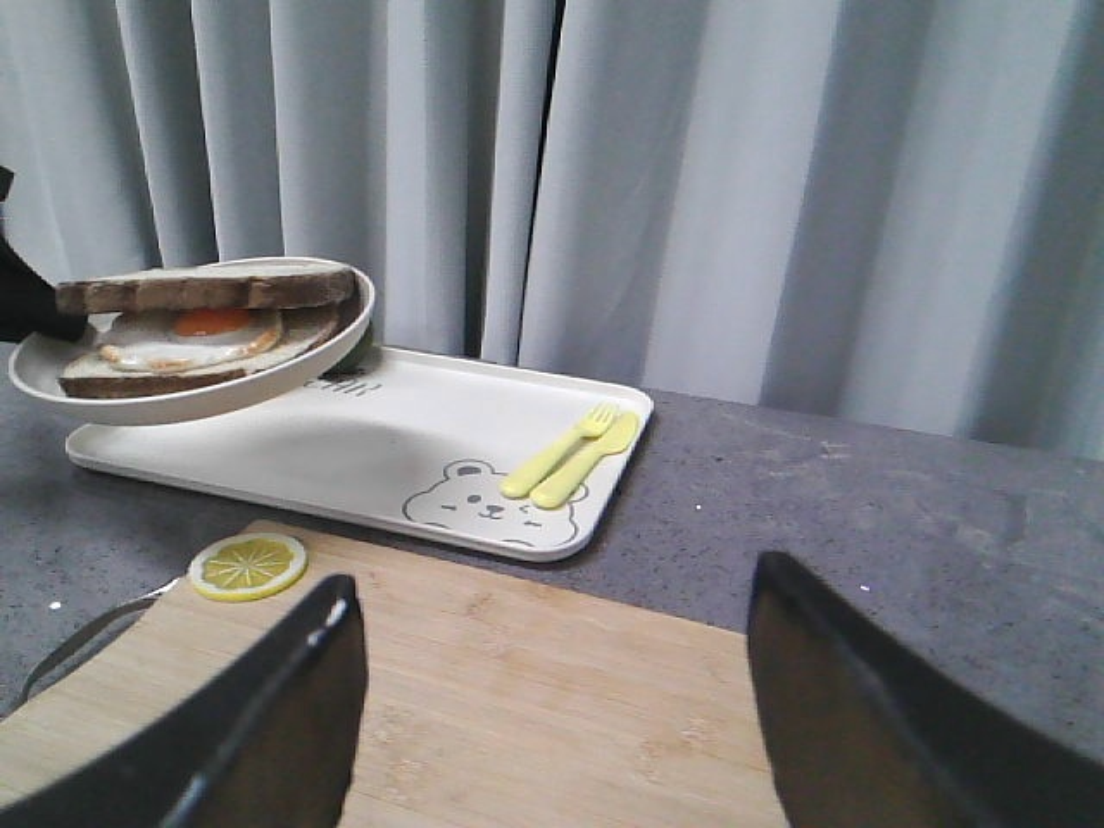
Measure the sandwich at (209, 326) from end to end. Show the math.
True size ≈ 14.1 cm
Opposite edges: (92, 339), (355, 310)
Size in the image = sqrt((355 - 92)^2 + (339 - 310)^2) = 265 px
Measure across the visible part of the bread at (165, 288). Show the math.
True size ≈ 15.6 cm
Opposite edges: (55, 292), (354, 282)
Size in the image = sqrt((354 - 55)^2 + (292 - 282)^2) = 299 px
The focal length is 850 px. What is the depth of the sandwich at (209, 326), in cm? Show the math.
Depth = focal length * true size / size in the image = 850 * 14.1 / 265 = 45.2 cm
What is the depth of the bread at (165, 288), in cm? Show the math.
Depth = focal length * true size / size in the image = 850 * 15.6 / 299 = 44.3 cm
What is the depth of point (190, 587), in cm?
44.1
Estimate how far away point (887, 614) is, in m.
0.48
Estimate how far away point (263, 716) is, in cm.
7.9
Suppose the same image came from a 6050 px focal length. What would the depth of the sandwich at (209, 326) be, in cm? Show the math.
Depth = focal length * true size / size in the image = 6050 * 14.1 / 265 = 321.9 cm
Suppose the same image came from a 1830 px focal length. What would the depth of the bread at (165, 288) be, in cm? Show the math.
Depth = focal length * true size / size in the image = 1830 * 15.6 / 299 = 95.5 cm
